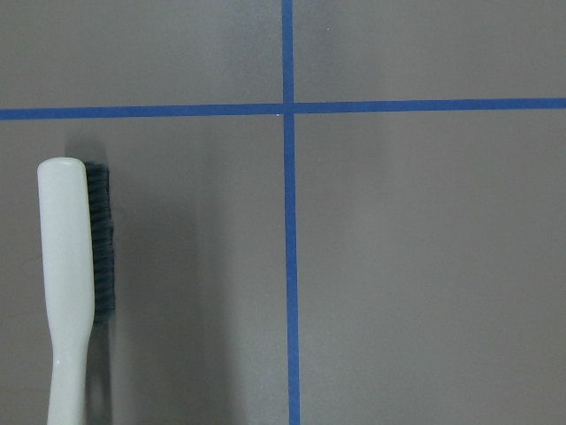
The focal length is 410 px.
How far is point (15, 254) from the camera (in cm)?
37.9
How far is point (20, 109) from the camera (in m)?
0.379
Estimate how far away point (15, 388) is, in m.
0.375
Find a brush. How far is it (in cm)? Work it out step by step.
Location: (75, 217)
Edges: (45, 292), (113, 289)
Apparent span = sqrt((113 - 45)^2 + (292 - 289)^2) = 68 px
Real span ≈ 5.8 cm
Depth = focal length * real span / apparent span = 410 * 5.8 / 68 = 35.0 cm
